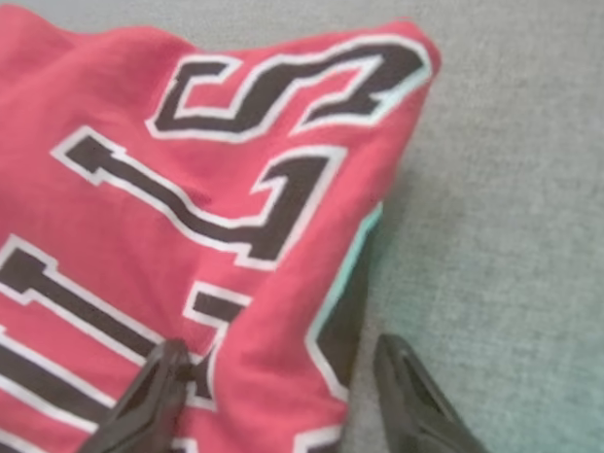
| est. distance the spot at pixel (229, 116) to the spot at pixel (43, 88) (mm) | 49 |
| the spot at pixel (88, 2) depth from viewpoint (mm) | 301 |
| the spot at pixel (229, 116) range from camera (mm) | 124 |
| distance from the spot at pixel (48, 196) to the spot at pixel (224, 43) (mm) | 120 |
